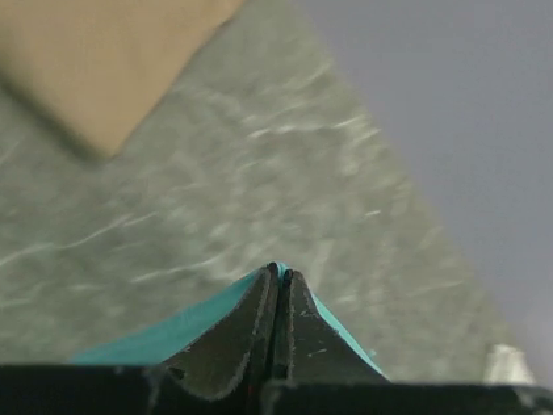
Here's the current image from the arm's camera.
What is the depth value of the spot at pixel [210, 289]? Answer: 43.7 cm
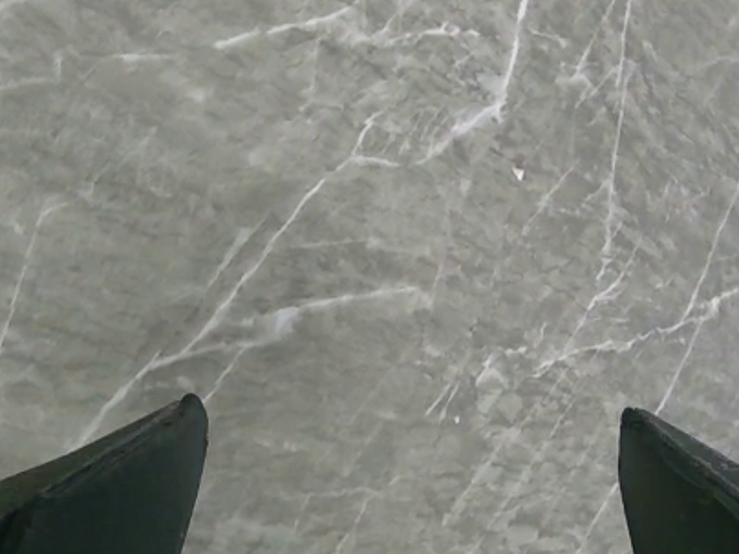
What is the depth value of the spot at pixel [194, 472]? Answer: 14.5 cm
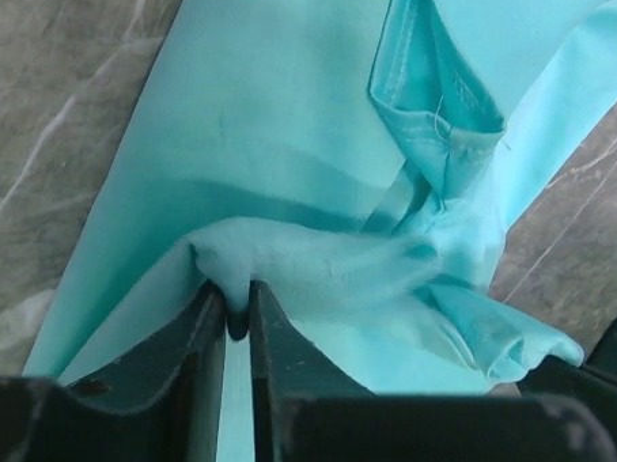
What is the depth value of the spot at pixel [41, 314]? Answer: 17.7 cm
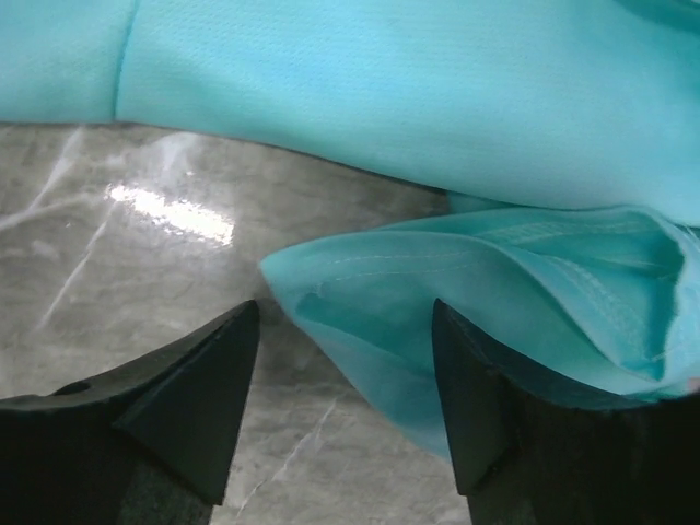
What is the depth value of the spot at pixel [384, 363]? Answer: 14.8 cm
